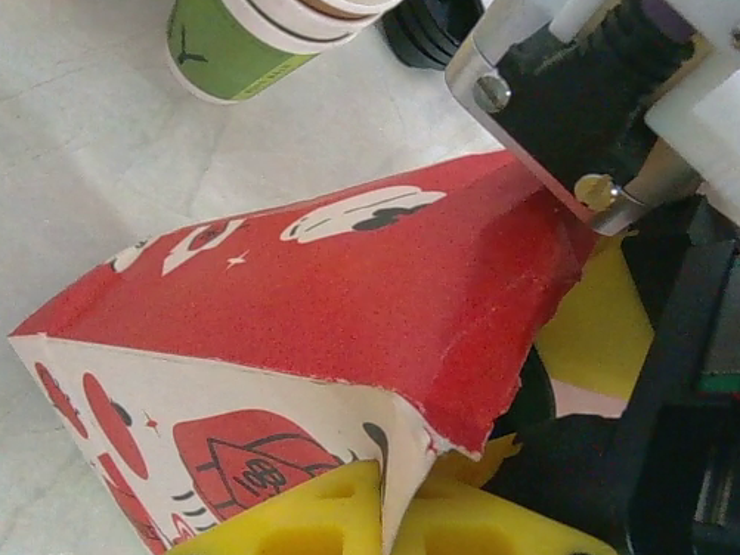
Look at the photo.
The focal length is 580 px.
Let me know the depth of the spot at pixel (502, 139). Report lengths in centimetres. 8.8 centimetres
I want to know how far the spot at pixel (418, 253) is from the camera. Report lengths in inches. 4.0 inches
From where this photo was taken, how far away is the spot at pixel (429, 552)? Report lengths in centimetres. 6.9 centimetres
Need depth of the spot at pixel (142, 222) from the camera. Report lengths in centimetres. 32.2 centimetres
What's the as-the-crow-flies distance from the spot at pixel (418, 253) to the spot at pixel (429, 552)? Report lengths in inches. 2.0 inches
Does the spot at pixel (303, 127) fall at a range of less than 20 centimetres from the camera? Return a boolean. false
